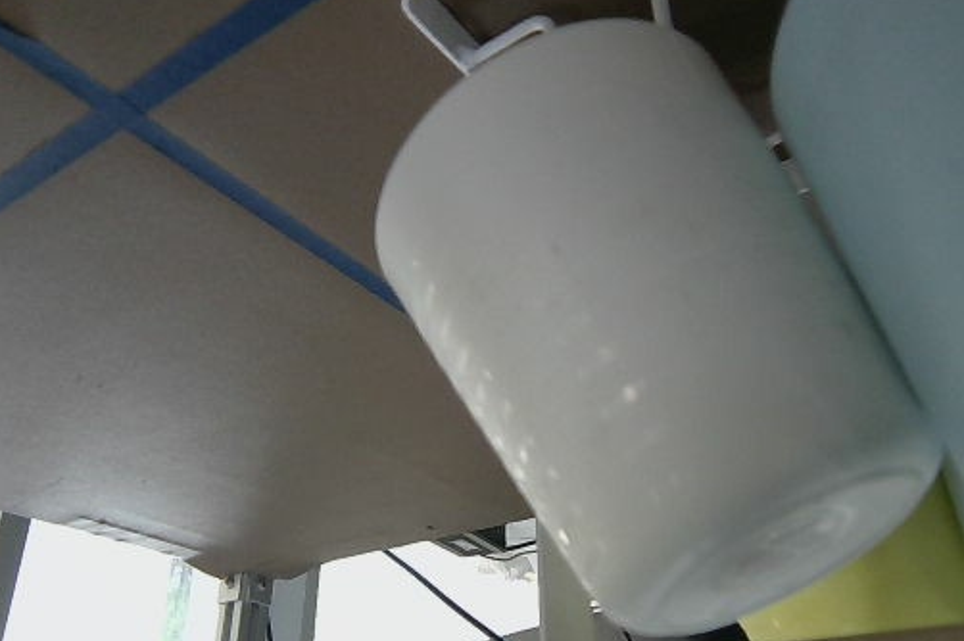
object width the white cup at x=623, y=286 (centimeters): 6.0
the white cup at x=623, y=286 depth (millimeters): 126
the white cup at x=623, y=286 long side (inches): 3.9
